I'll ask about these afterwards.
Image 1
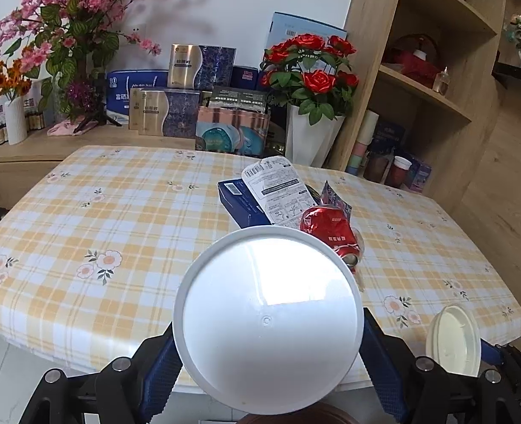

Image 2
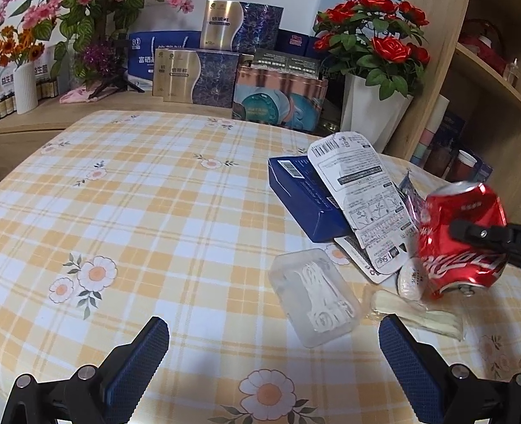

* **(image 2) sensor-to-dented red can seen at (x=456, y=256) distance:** 7.0 inches
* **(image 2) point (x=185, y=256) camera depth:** 9.1 inches
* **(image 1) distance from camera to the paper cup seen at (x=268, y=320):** 3.5 inches
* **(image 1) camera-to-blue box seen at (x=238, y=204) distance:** 16.4 inches
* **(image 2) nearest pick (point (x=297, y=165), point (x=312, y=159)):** point (x=312, y=159)
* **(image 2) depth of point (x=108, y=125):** 17.9 inches
